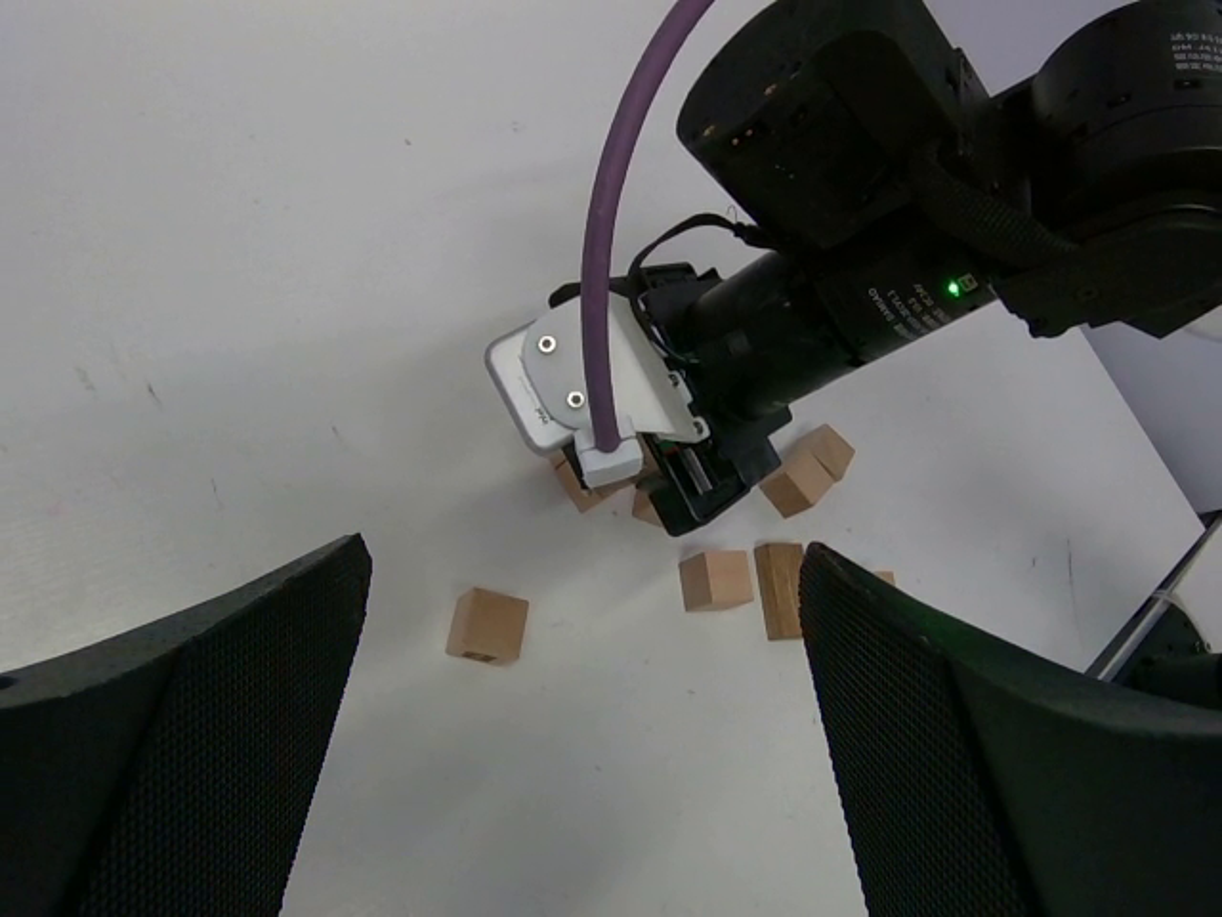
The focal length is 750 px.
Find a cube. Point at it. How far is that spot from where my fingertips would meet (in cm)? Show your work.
Where the fingertips would meet: at (578, 552), depth: about 14.9 cm
Cube: at (489, 619), depth: about 36.5 cm
Forward = object depth - fingertip depth = 36.5 - 14.9 = 21.6 cm
Right of the fingertips: about -5.2 cm
Down from the fingertips: about 5.9 cm
Straight-line distance = sqrt(forward^2 + right^2 + down^2) = sqrt(21.6^2 + (-5.2)^2 + 5.9^2) = 23.0 cm
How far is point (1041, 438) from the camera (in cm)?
66.9
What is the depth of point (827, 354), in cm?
27.3
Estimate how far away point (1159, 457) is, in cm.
74.8
